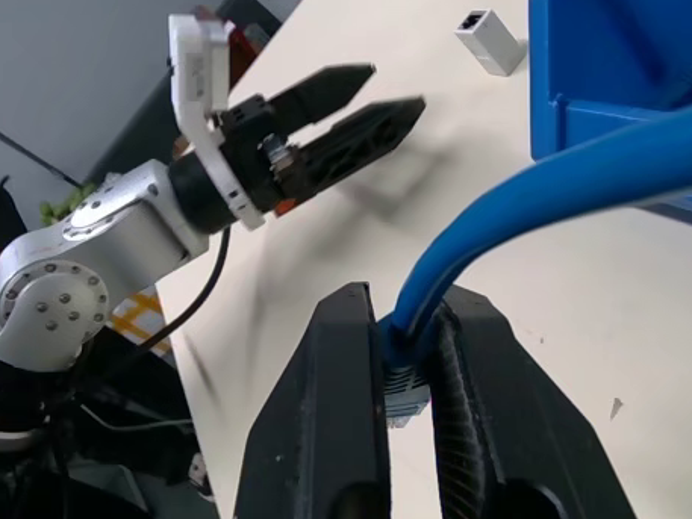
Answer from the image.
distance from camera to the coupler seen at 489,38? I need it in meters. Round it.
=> 0.32 m.
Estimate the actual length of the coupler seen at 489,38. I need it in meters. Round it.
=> 0.04 m.
